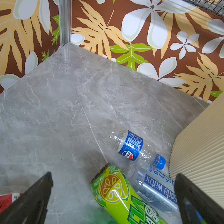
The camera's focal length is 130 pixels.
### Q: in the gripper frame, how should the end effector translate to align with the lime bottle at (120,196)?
It needs 1.5 centimeters right and 13.0 centimeters down.

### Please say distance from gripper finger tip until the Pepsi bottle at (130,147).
Around 19.9 centimeters, I'd say.

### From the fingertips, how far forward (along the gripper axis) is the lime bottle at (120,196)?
Roughly 6.8 centimeters ahead of the tips.

